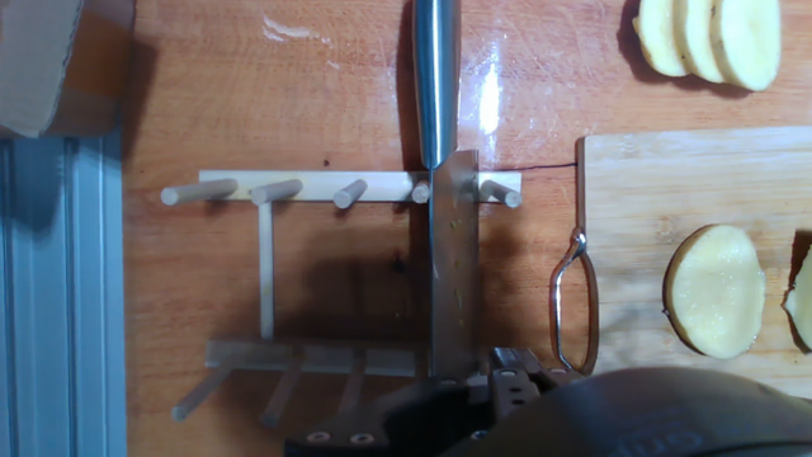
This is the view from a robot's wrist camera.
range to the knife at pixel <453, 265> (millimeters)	328
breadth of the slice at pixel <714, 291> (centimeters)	6
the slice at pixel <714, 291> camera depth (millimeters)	373
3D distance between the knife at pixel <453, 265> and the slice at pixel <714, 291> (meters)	0.18
